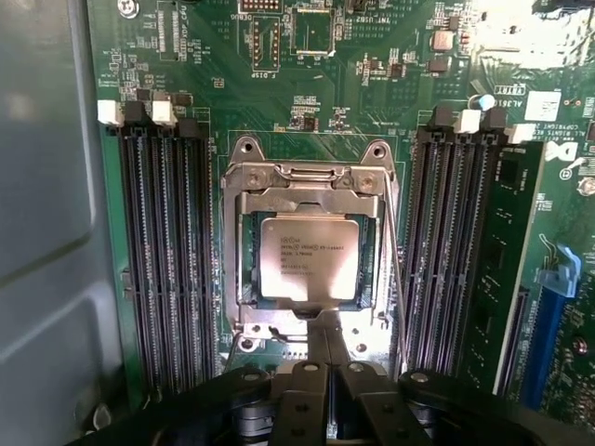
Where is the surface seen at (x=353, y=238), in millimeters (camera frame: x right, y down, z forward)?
(24, 5, 158)

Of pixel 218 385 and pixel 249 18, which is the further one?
pixel 249 18

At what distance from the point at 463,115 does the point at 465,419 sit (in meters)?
0.101

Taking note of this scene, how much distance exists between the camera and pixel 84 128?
14.8cm

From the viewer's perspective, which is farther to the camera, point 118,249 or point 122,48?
point 118,249

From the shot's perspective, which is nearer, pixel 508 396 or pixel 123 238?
pixel 123 238

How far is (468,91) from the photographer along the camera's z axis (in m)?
0.149

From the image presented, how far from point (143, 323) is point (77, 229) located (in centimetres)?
5.7

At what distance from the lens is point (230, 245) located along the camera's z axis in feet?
0.539

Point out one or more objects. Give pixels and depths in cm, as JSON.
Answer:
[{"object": "cpu", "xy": [309, 260], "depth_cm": 16.0}]

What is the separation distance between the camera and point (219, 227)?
16.4 centimetres

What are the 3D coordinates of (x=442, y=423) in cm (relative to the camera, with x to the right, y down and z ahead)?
(3.7, 5.0, 9.2)

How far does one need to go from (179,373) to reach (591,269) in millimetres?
204

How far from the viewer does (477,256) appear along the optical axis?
0.162 m

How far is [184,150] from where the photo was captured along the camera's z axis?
154 millimetres

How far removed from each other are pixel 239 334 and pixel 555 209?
155 millimetres

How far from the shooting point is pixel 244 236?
0.531ft

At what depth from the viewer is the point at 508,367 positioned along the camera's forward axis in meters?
0.174
